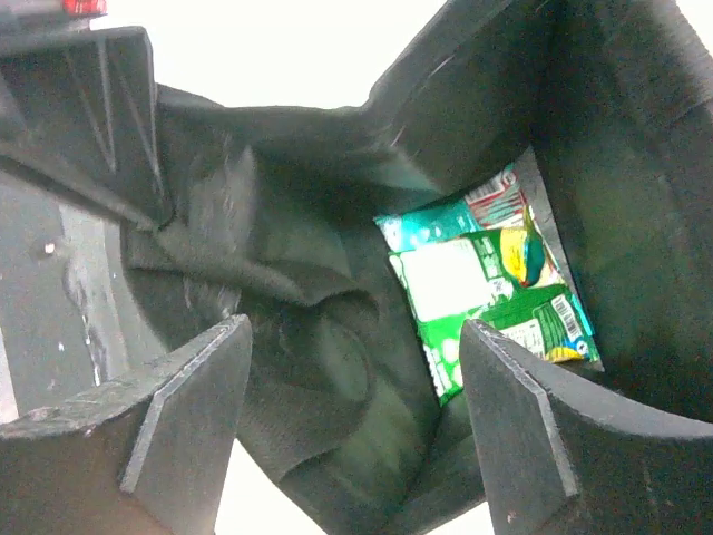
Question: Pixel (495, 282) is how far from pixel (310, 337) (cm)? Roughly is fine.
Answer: Looks like 17 cm.

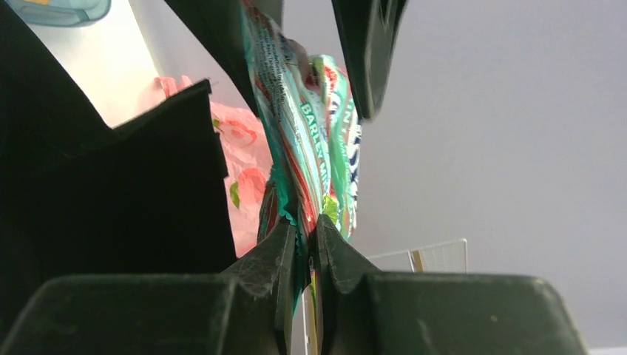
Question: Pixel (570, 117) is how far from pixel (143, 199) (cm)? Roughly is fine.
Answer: Looks like 72 cm.

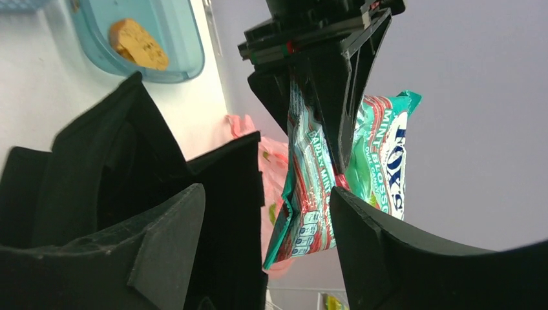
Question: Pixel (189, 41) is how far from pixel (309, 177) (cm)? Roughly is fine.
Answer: Looks like 57 cm.

